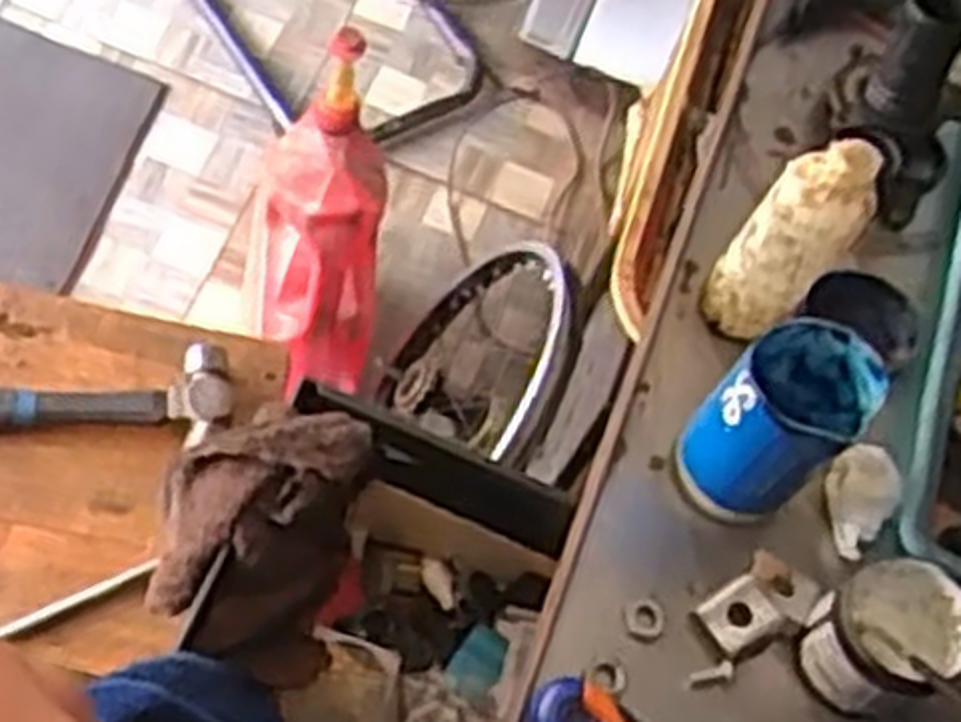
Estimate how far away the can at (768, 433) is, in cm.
60.5
